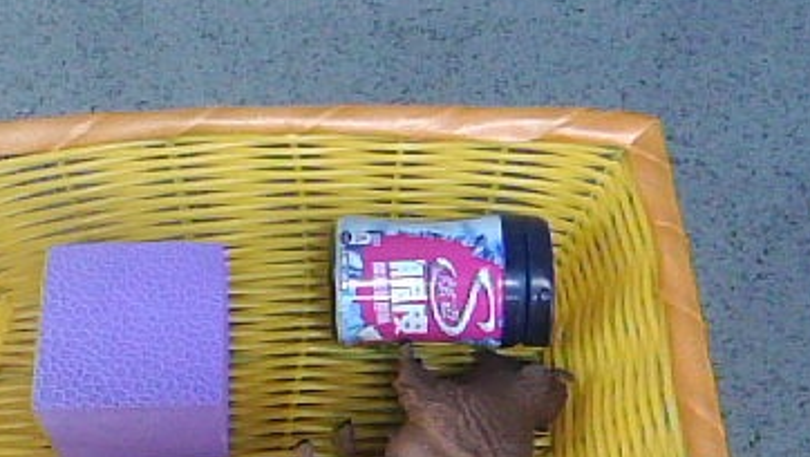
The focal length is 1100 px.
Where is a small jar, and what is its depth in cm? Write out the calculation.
Position in the image: (424, 281)
Endpoints: (334, 280), (553, 280)
Apparent size = 553 - 334 = 219 px
Real size: about 7.7 cm
Distance from the camera = focal length * real size / apparent size = 1100 * 7.7 / 219 = 38.7 cm
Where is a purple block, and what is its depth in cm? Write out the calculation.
Position in the image: (130, 364)
Endpoints: (36, 353), (227, 353)
Apparent size = 227 - 36 = 191 px
Real size: about 6.1 cm
Distance from the camera = focal length * real size / apparent size = 1100 * 6.1 / 191 = 35.1 cm
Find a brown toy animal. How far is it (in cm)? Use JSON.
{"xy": [459, 449], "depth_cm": 37.0}
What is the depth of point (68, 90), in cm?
50.6
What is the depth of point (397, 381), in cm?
39.2
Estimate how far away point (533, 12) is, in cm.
51.7
